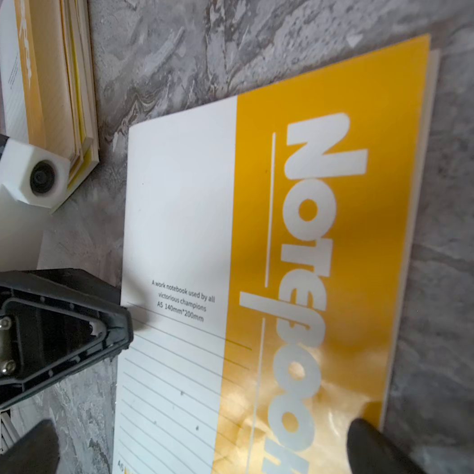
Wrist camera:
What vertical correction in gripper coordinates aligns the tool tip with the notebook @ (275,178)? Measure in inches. Up by 2.5 inches
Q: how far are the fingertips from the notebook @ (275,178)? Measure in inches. Approximately 3.6 inches
